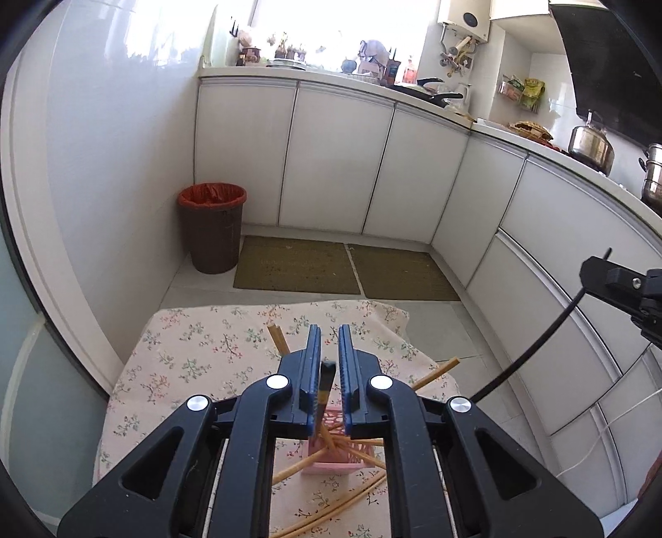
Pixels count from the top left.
- So how far away from us is the point at (263,386) in this picture (centimetres)?
- 7.3 centimeters
- So how far away from us is the point at (187,121) in this picture (centimetres)?
- 71.6 centimeters
- So how far away from us is the point at (241,128) in this picture (centimetres)?
- 84.8 centimeters
- So how far away from us is the point at (387,163) in this picture (centimetres)?
- 101.8 centimeters
- So how far away from us is the point at (498,196) in this picture (centimetres)?
- 81.6 centimeters
- So how far away from us is the point at (328,149) in this picture (centimetres)?
- 95.5 centimeters
- How far away does the point at (320,180) sit from the point where this was shot (centimetres)?
- 103.5 centimeters
